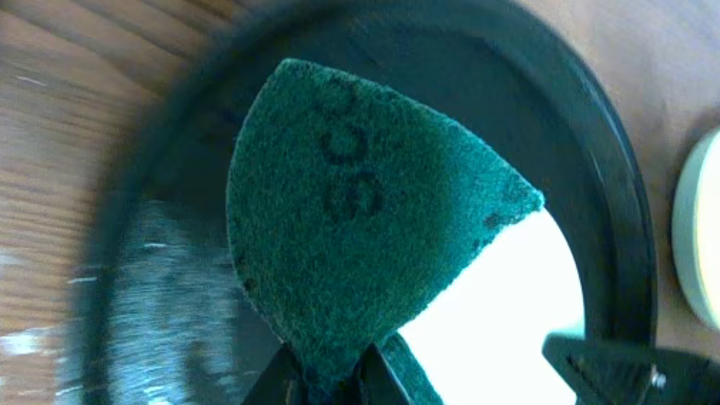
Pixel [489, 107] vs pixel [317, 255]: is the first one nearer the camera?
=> no
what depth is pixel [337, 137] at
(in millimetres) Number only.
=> 90
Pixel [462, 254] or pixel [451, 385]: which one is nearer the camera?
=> pixel [462, 254]
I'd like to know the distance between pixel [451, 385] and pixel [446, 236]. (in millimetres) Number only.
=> 199
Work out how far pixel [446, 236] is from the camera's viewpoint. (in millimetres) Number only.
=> 88
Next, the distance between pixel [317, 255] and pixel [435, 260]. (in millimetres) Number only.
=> 22
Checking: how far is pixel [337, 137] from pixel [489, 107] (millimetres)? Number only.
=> 211
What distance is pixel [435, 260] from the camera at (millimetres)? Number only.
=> 87
